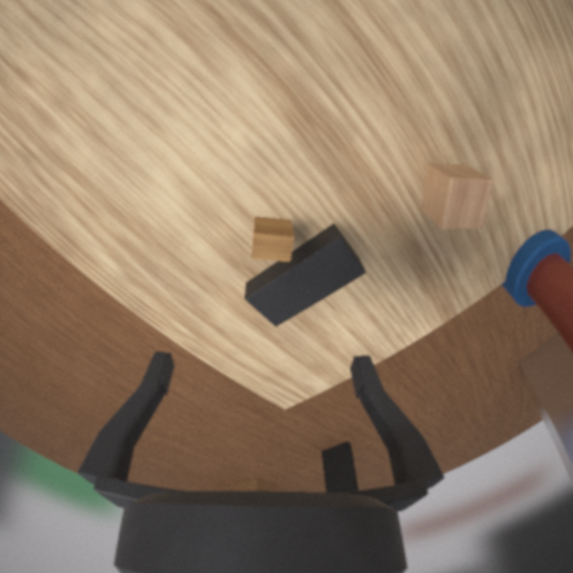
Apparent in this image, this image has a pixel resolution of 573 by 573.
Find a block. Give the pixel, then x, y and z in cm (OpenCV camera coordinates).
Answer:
[272,239], at (-0.9, -3.1, 20.5)

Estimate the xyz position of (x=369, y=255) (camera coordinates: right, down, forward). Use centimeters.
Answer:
(6.8, -2.5, 24.9)

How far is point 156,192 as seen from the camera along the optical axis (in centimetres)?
20.5

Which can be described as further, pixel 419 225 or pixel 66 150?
pixel 419 225

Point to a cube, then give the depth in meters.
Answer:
(456, 196), 0.180 meters

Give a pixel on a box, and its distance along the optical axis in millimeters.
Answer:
(305, 276), 230 millimeters

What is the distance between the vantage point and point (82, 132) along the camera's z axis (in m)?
0.17

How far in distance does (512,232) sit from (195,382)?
5.463ft

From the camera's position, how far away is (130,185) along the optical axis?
19.9 cm

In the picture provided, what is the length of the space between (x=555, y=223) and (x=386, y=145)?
0.22 m

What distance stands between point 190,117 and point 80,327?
1.57m

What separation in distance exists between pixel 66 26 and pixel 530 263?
17.17 inches

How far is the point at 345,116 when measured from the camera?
0.597ft

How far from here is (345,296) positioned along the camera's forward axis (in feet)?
0.90

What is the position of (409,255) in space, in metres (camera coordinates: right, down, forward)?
(0.105, -0.026, 0.251)

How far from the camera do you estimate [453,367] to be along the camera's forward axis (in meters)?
1.72

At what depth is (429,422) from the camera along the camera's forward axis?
2.17m

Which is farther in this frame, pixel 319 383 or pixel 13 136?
pixel 319 383

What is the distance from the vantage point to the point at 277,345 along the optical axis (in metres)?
0.31
